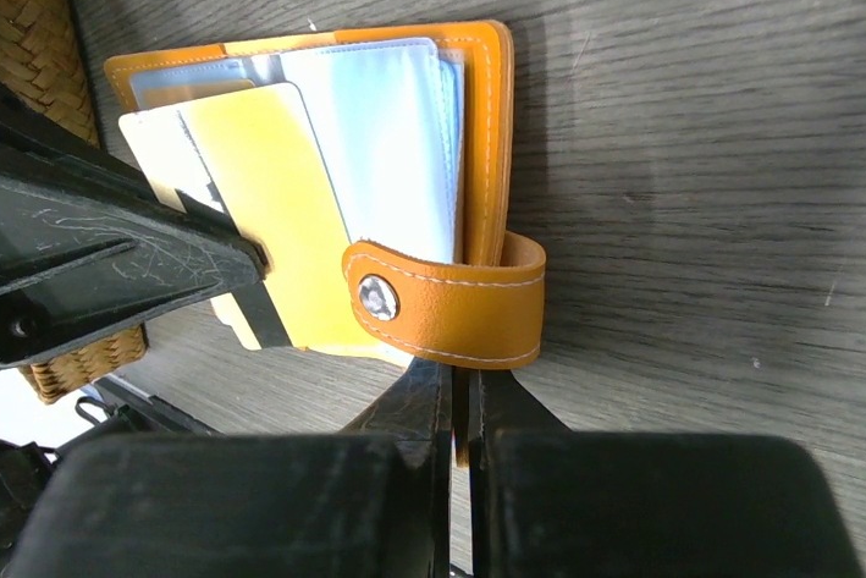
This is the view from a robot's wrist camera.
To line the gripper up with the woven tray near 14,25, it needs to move 0.167 m to the left.
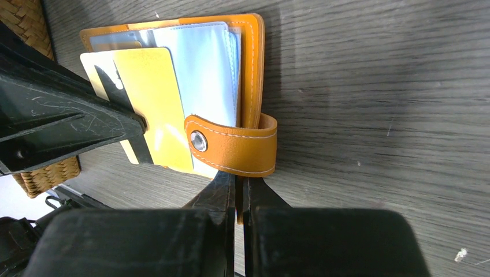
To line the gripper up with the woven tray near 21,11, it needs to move 0.175 m to the left.
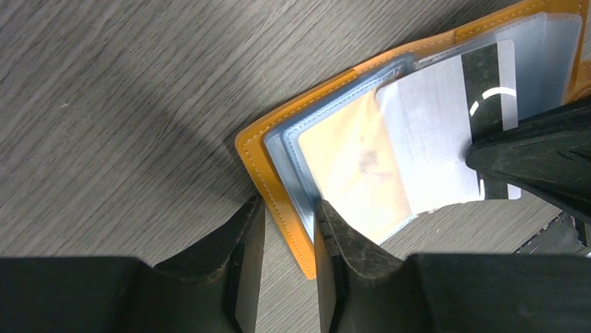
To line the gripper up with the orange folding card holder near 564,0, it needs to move 0.114 m to the right.
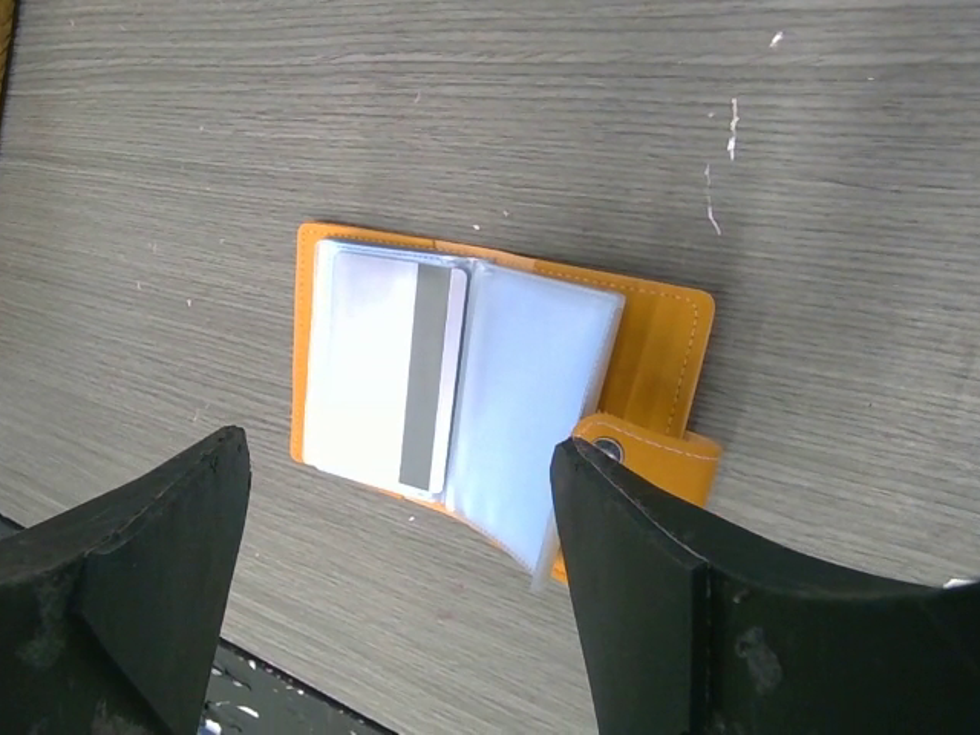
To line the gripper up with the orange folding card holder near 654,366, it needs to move 0.075 m to the right.
